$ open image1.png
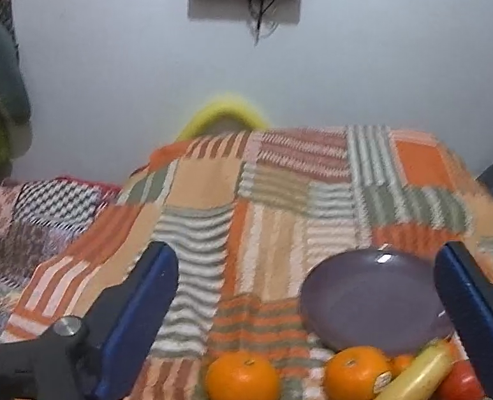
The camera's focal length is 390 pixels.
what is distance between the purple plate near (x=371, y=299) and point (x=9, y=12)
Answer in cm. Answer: My estimate is 164.3 cm.
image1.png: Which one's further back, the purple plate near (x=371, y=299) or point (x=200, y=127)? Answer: It's point (x=200, y=127).
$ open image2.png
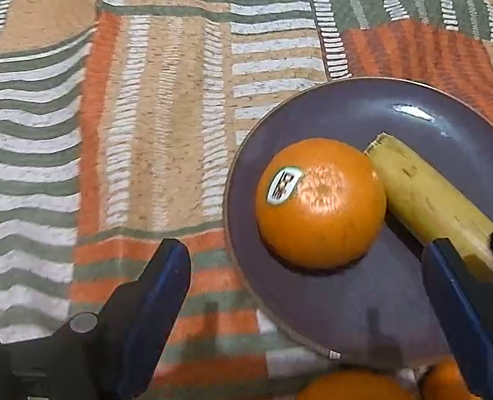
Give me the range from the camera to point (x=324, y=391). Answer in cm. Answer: Maybe 15.2 cm.
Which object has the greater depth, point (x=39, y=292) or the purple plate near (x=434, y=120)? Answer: I think the purple plate near (x=434, y=120).
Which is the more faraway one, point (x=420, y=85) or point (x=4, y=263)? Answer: That's point (x=420, y=85).
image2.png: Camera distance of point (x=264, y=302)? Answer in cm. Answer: Roughly 19.5 cm.
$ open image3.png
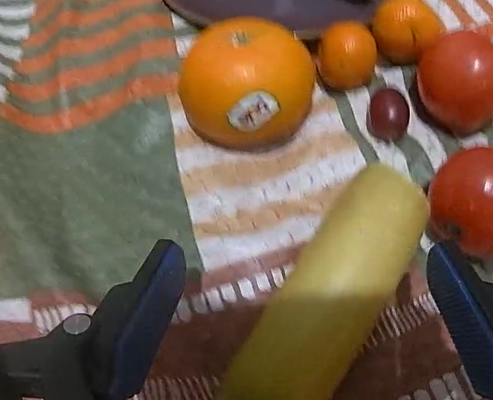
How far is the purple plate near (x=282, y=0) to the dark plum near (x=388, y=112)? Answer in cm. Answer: roughly 11.2 cm
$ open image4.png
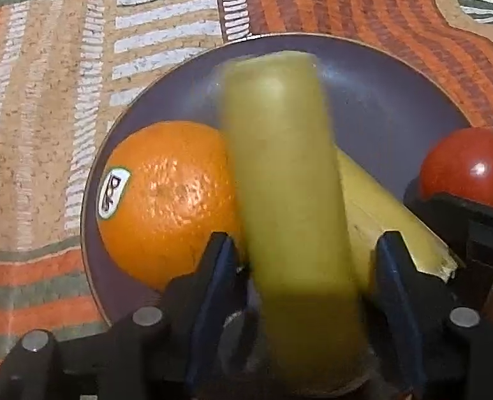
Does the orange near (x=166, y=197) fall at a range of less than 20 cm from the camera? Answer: Yep
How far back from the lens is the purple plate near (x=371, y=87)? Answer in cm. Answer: Roughly 19.0 cm.
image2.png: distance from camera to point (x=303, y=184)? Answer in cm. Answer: That's 18.3 cm.
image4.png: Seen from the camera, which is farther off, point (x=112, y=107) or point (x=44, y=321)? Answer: Point (x=112, y=107) is more distant.
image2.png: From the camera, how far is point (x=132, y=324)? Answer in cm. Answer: It's about 8.3 cm away.
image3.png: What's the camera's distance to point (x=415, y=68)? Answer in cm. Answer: The depth is 19.0 cm.
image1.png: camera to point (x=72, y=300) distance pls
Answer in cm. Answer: It's 39.6 cm away.
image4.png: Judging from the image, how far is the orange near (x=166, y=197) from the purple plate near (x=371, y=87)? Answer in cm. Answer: roughly 12.3 cm
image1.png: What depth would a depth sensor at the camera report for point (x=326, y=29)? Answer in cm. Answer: Maybe 133.3 cm.
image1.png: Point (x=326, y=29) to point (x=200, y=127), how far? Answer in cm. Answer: Straight line: 60.7 cm.
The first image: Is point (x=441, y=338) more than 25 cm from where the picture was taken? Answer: Yep
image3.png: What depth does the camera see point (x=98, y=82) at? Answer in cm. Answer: The depth is 20.6 cm.
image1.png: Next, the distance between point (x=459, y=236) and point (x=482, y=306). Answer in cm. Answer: That's roughly 58.1 cm.
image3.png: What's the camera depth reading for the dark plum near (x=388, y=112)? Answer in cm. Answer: Looks like 16.9 cm.
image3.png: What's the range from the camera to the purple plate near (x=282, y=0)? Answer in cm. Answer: 22.4 cm or so.
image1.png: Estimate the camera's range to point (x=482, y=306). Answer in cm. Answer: 8.5 cm or so.
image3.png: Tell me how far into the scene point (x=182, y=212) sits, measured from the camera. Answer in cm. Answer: Point (x=182, y=212) sits about 16.9 cm away.
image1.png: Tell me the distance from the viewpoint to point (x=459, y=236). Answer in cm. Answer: Looks like 58.6 cm.
